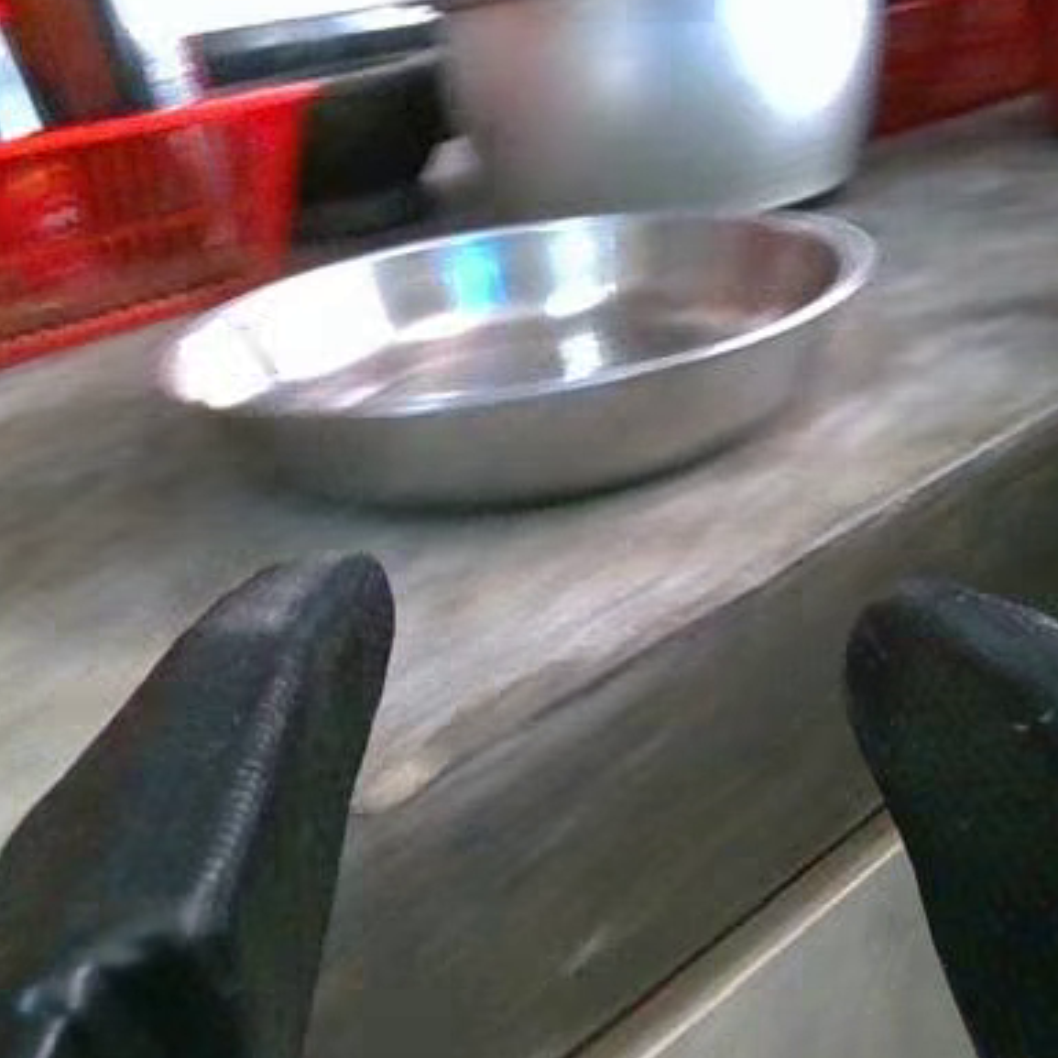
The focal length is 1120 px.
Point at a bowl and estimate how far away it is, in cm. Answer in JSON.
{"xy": [526, 342], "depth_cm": 33.7}
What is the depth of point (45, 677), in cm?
21.8
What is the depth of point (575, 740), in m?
0.20
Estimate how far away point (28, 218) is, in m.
0.43
